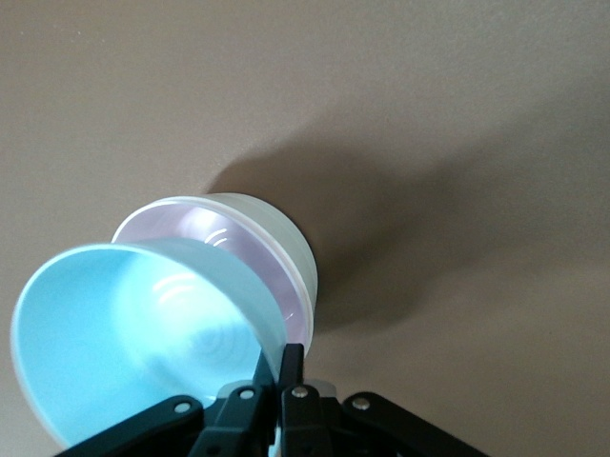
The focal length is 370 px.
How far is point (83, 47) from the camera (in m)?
0.220
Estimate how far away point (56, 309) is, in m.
0.162
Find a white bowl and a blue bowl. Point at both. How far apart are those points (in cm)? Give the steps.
White bowl: at (287, 249), depth ≈ 19.5 cm
Blue bowl: at (134, 333), depth ≈ 19.1 cm
Offset across the image ≈ 9.0 cm
Depth offset = 19.5 - 19.1 = 0.4 cm
Total distance = √(offset across the image² + depth offset²) = √(9.0² + 0.4²) = 9.0 cm
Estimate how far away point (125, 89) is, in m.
0.221
